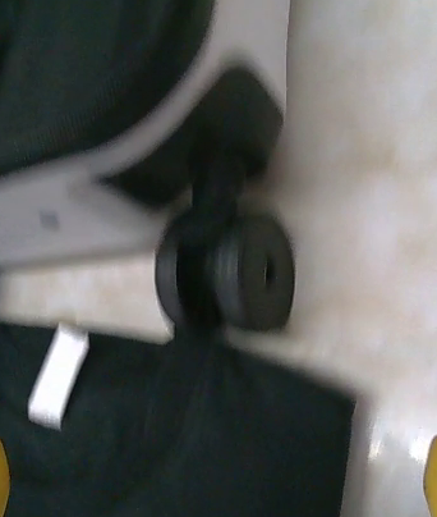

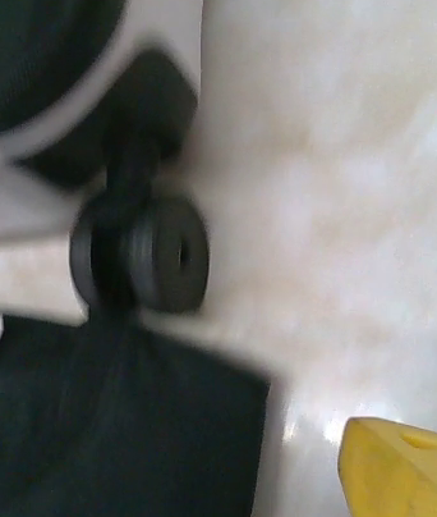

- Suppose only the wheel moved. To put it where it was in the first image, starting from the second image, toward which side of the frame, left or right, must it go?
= right
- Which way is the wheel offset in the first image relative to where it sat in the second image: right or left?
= right
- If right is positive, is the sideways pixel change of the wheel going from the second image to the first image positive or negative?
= positive
